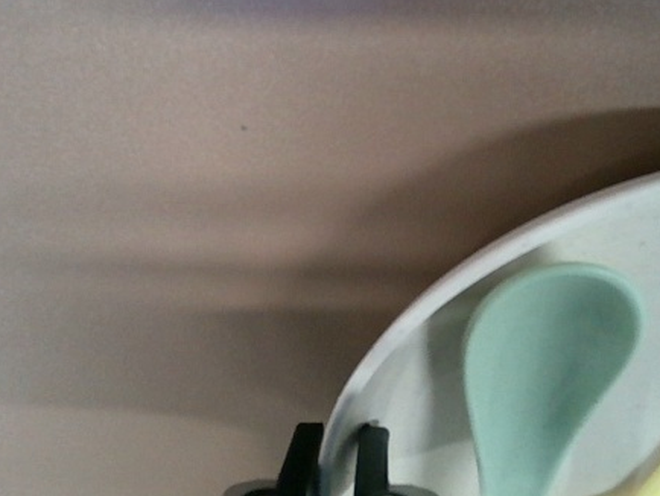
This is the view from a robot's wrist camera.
more distant of the spot at x=631, y=362 / the spot at x=472, y=31 = spot at x=631, y=362
the spot at x=213, y=368 depth (from camera) (meters) = 0.161
Distance (the spoon at x=548, y=359, the spot at x=376, y=274) (meters) = 0.048
camera depth of the spot at x=291, y=294 (meters) = 0.144
